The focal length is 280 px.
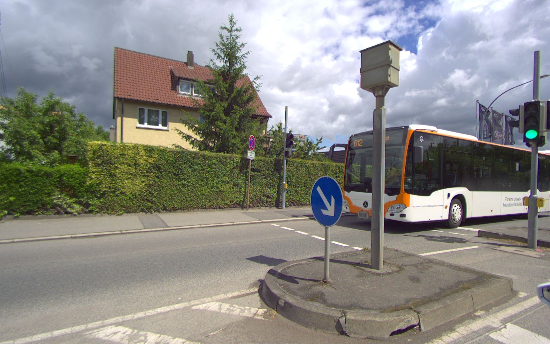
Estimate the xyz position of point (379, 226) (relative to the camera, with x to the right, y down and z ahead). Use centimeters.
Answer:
(313, 153, 864)

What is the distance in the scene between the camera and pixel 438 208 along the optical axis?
854 cm

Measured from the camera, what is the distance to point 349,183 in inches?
378

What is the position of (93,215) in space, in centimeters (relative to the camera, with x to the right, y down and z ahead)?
(-557, 121, 853)

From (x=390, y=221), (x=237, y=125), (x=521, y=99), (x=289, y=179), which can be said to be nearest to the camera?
(x=521, y=99)

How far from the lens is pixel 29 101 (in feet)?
28.6

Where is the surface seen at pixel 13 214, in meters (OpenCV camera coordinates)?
(-7.14, 1.04, 7.64)

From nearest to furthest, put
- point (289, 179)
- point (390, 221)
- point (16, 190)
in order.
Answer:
point (16, 190)
point (390, 221)
point (289, 179)

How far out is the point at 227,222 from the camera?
864 centimetres

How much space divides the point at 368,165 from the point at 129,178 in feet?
25.8

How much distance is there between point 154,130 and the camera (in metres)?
21.4

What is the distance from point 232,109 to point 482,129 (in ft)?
74.0

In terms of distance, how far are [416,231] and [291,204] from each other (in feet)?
18.6

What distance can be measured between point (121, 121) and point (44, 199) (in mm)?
13789

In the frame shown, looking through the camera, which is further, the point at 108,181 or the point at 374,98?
the point at 108,181

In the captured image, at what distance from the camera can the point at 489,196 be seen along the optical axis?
10.2 m

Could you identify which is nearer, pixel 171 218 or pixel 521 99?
pixel 521 99

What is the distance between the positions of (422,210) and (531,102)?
3.47 m

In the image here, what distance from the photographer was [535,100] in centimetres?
628

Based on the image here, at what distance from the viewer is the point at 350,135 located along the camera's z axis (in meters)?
9.85

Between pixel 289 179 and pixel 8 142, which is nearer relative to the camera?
pixel 8 142

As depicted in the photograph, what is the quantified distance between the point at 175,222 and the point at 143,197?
2045 mm

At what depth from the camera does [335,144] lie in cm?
963
